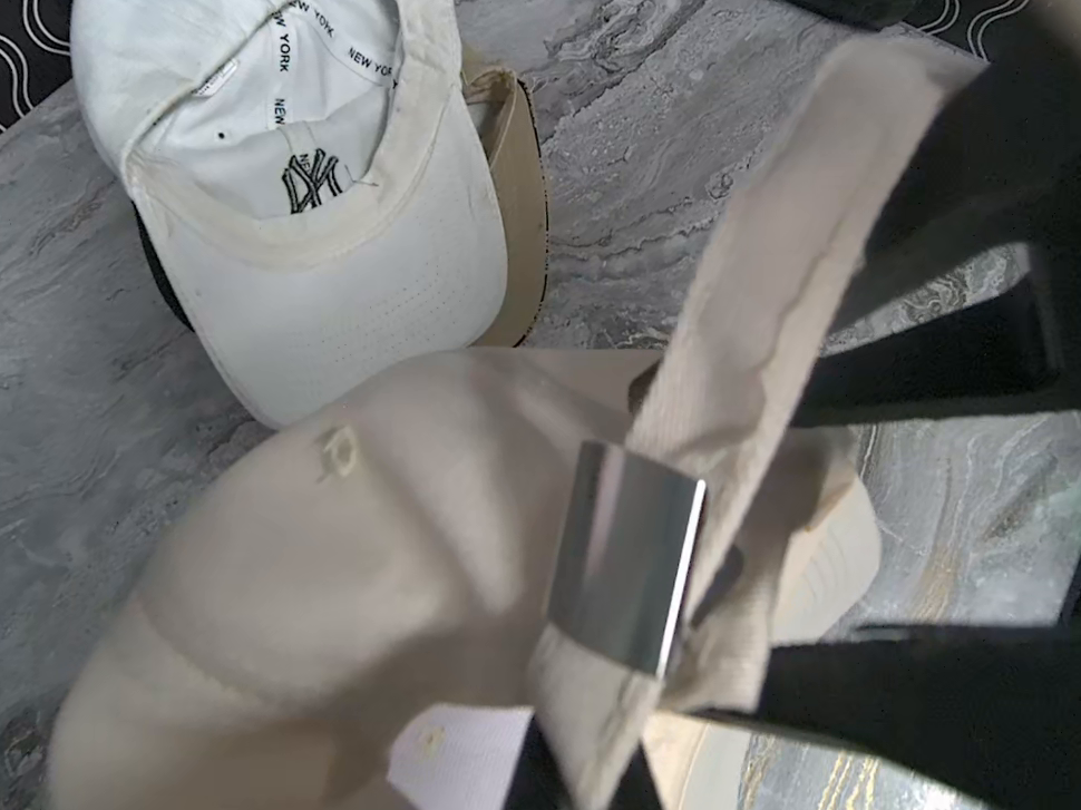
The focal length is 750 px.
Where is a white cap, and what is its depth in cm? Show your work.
Location: (261, 8)
Endpoints: (99, 149), (468, 118)
Size in pixels = sqrt((468 - 99)**2 + (149 - 118)**2) = 370 px
Real size ~ 16.5 cm
Depth = focal length * real size / size in pixels = 750 * 16.5 / 370 = 33.4 cm
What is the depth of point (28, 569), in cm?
38.7
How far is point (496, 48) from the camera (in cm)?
54.4
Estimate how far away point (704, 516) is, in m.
0.083
